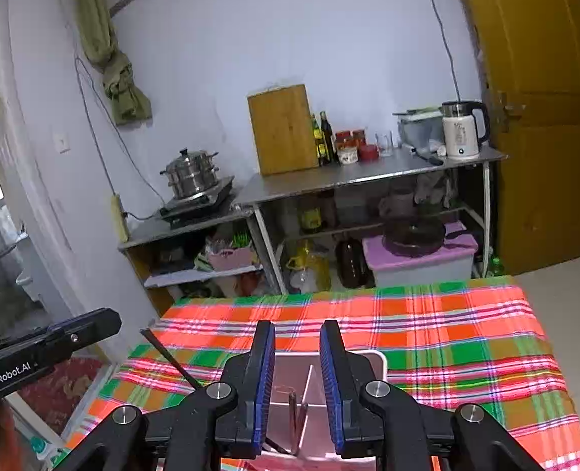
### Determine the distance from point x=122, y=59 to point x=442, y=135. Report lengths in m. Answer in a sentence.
I get 1.75 m.

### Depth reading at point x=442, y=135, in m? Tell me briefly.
Roughly 1.26 m from the viewpoint.

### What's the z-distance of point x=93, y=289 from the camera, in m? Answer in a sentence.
Point x=93, y=289 sits about 1.23 m away.

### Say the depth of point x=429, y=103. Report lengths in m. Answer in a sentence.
It's roughly 1.42 m from the lens.

